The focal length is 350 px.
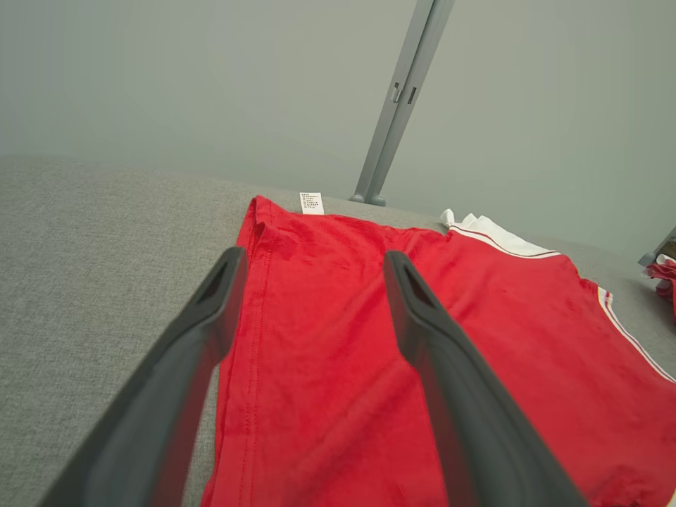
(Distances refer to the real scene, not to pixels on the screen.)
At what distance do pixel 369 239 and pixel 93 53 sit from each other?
0.52 metres

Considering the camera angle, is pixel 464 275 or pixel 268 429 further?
pixel 464 275

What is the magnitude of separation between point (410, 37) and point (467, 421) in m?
0.72

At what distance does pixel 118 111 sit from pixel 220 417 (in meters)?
0.58

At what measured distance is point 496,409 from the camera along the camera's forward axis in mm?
67

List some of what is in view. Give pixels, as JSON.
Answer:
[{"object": "T-shirt", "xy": [389, 352]}]

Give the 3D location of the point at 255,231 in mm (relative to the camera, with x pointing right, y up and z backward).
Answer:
(-77, 22, -318)

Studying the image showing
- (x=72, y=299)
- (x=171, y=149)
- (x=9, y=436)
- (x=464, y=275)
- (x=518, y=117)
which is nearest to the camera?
(x=9, y=436)

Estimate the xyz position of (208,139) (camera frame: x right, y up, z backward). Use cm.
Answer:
(-23.6, 21.0, -61.3)

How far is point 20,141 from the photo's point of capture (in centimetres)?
52.6

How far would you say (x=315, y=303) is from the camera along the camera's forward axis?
26.5 centimetres

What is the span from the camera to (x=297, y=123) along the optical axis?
0.65m

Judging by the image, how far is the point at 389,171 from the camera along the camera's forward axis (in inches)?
30.97

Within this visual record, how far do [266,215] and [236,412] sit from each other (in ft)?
0.66

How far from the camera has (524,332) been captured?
0.31 metres

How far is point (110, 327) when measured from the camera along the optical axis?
0.650 ft

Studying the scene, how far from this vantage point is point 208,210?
0.34 m

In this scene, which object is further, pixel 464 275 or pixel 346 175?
pixel 346 175
